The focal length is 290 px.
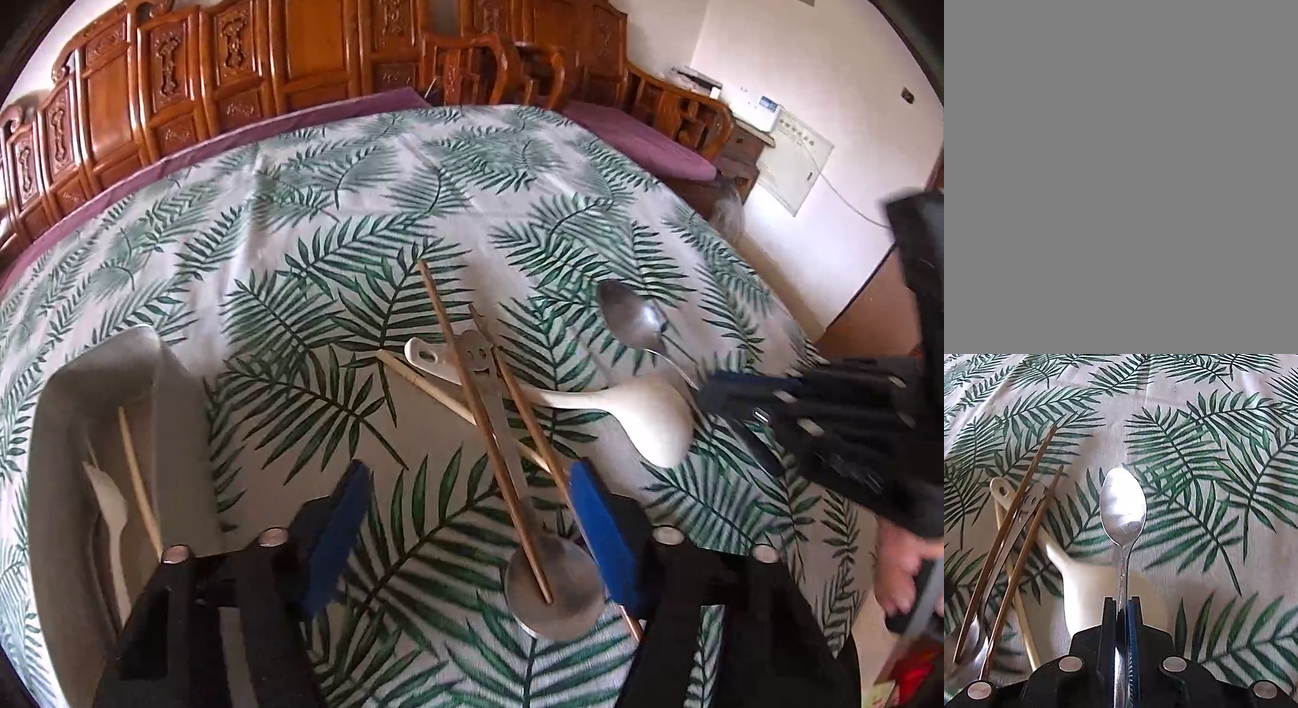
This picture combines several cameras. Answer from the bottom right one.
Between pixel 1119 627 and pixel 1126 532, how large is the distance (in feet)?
0.180

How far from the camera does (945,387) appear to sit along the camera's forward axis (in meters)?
0.394

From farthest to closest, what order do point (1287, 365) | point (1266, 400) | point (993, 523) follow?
point (1287, 365) → point (1266, 400) → point (993, 523)

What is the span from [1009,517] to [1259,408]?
24.6 cm

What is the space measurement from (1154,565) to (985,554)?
4.97 inches

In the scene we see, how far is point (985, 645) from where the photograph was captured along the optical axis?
0.167 metres

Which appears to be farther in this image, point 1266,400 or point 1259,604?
point 1266,400

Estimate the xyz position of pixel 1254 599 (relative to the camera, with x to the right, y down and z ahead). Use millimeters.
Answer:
(80, 41, 159)

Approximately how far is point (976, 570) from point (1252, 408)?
28.2 centimetres

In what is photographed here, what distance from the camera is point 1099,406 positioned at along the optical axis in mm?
272

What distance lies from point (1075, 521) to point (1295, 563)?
155 millimetres

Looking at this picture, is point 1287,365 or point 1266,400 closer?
point 1266,400

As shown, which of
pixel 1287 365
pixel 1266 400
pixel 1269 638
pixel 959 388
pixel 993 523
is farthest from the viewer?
pixel 959 388

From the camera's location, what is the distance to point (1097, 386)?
294mm

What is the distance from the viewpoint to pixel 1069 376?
1.042 feet

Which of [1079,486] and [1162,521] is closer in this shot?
[1162,521]

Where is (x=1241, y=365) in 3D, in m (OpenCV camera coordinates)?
(0.143, -0.199, 0.286)

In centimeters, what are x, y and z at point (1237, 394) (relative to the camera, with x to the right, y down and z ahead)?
(11.9, -14.0, 25.8)

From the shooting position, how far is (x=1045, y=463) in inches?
9.48

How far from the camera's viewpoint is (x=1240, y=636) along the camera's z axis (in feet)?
0.491

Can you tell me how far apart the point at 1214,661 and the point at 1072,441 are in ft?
0.685

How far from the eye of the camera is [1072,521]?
20.6 cm

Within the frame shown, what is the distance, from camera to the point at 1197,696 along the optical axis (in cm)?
6.5
